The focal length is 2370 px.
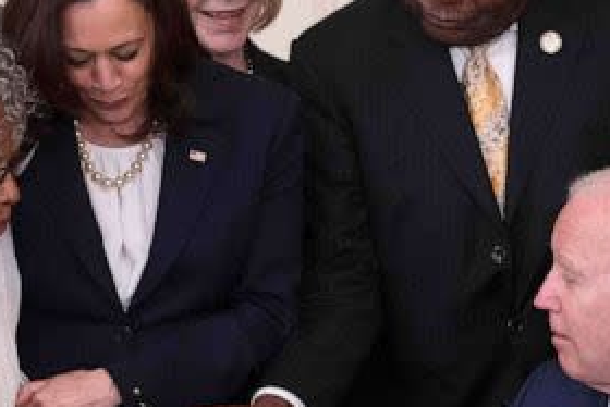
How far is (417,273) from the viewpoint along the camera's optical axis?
15.2ft

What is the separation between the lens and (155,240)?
424 centimetres

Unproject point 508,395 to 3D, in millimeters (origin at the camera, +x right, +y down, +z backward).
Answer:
(395, 372, -4622)

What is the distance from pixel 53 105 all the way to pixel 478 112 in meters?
0.92

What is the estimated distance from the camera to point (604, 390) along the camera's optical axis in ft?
13.2

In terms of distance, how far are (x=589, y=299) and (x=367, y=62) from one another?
943 mm

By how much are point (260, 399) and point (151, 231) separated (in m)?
0.36

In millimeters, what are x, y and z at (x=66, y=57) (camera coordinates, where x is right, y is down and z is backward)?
(-417, -256, -4131)

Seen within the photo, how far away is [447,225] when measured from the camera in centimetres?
461

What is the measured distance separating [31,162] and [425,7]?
2.80 ft

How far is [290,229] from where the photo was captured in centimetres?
440

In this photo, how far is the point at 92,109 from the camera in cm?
423

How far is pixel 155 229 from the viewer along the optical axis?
167 inches

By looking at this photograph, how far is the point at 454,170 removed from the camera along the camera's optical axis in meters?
4.61

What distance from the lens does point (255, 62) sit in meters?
5.21

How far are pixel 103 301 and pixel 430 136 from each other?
2.57 ft

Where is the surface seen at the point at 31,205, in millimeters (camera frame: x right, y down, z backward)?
(-493, 4, -4257)

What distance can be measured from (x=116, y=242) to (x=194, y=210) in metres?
0.16
